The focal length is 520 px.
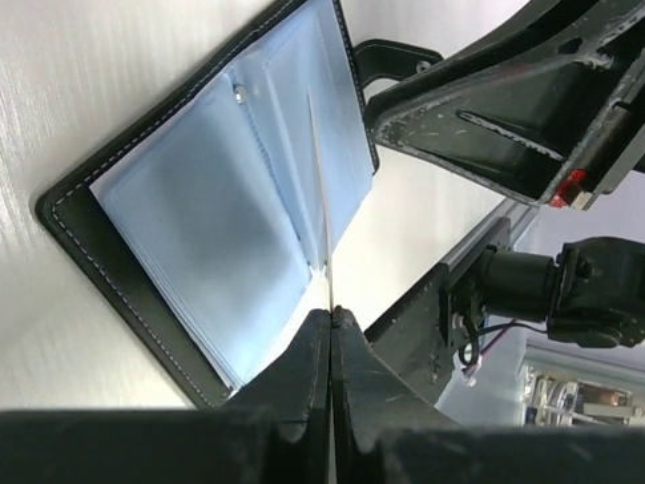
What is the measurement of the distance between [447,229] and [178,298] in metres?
0.291

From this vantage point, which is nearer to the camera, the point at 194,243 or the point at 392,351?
the point at 194,243

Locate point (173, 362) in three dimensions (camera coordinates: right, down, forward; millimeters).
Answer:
(-49, 40, 172)

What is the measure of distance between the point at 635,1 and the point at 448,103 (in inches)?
2.84

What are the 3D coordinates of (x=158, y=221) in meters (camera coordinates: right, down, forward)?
(-0.049, -0.006, 0.157)

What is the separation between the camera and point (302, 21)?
0.210m

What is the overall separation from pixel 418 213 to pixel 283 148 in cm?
17.1

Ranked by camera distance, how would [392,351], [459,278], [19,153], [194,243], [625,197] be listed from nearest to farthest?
1. [19,153]
2. [194,243]
3. [392,351]
4. [459,278]
5. [625,197]

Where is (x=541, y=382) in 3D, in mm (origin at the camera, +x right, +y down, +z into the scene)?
(405, 259, 944)

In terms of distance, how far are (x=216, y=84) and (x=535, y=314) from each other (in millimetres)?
371

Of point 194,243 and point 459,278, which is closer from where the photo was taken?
point 194,243

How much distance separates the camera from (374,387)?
0.087 metres

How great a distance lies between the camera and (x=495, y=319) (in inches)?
20.04

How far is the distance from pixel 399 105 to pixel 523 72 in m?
0.049

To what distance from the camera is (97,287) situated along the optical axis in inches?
5.70

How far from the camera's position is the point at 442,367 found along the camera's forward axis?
42.9 cm

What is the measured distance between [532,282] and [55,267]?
40.0 centimetres

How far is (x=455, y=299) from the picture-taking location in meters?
0.423

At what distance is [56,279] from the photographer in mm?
136

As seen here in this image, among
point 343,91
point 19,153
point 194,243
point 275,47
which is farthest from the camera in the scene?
point 343,91

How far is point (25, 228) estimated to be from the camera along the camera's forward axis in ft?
0.419

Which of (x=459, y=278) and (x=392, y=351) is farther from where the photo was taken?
(x=459, y=278)

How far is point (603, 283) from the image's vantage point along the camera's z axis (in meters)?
0.404
